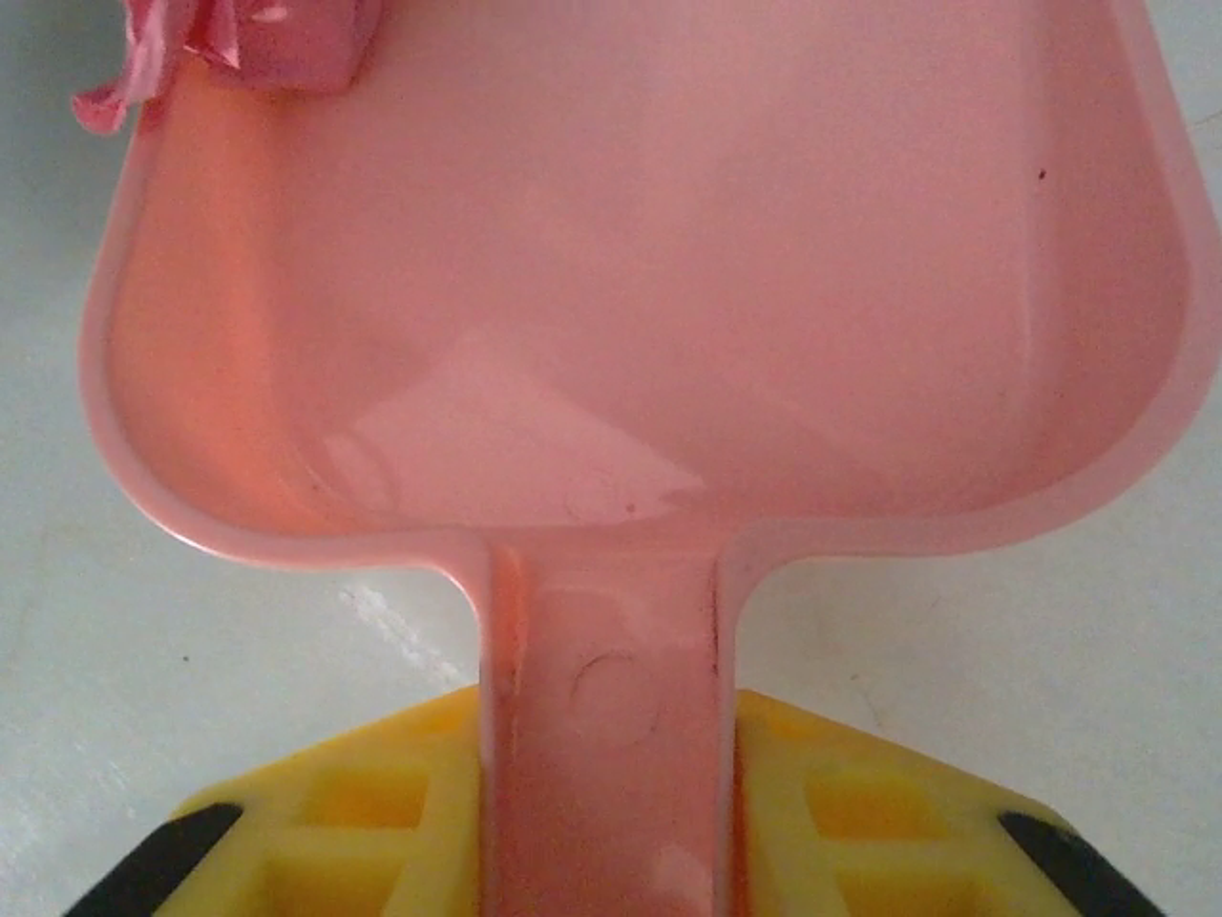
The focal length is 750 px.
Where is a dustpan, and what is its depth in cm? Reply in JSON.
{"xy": [650, 287], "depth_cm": 11.8}
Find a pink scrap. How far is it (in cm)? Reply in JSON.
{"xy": [270, 39], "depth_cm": 12.1}
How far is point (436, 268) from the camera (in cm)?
12.1
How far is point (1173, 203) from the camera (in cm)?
8.4
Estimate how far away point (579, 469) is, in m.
0.113
